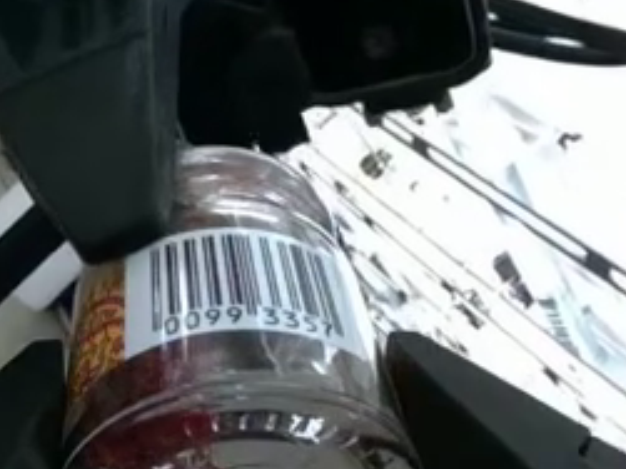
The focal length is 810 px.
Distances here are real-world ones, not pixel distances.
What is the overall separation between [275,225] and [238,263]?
11mm

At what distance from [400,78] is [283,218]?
0.104 m

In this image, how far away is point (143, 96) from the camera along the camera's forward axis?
0.113 metres

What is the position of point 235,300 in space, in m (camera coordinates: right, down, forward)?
(-0.009, 0.008, 0.095)

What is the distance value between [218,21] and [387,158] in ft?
15.543

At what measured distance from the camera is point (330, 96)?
0.208 metres

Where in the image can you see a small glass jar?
(215,400)

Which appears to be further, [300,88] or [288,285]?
[300,88]

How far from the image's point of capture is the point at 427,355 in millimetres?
100

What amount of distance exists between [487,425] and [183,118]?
125 millimetres

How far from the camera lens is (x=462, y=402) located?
0.287 feet

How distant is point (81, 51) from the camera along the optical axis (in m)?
0.120

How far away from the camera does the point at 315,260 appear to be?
10.7 cm

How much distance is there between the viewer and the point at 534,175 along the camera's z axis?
4326 mm

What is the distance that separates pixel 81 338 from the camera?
9.9 centimetres

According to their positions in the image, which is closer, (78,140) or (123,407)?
(123,407)

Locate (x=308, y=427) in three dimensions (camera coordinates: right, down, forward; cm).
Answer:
(-0.1, 2.0, 8.6)
